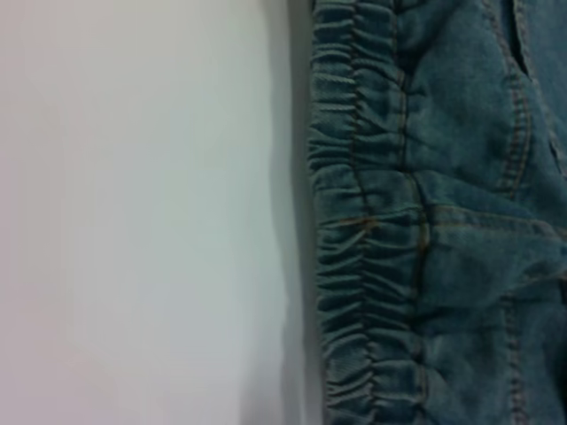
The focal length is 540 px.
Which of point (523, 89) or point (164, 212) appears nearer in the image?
point (164, 212)

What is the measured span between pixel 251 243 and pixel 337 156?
4.8cm

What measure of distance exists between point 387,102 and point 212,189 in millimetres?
78

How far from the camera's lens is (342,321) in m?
0.20

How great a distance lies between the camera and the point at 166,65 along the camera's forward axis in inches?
7.28

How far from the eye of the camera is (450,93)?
0.724ft

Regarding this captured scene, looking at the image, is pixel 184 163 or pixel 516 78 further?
pixel 516 78

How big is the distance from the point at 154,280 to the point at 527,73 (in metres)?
0.18

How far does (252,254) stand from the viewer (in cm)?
19.4

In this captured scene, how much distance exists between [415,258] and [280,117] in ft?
0.24

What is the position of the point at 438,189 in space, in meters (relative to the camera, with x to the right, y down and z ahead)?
(0.062, -0.010, 0.210)

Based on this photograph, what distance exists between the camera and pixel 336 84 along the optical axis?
0.21 metres

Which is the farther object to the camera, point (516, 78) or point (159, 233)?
point (516, 78)

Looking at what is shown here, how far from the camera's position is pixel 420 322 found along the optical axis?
0.21 metres

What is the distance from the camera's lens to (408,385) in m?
0.20

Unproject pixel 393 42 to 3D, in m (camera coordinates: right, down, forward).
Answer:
(0.046, -0.068, 0.215)

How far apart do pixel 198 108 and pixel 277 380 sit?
0.331 feet

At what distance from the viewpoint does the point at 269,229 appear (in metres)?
0.20

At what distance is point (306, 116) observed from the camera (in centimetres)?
21.2

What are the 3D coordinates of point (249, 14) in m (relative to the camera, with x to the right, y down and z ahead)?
(-0.011, -0.075, 0.204)

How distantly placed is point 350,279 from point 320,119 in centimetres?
6.1
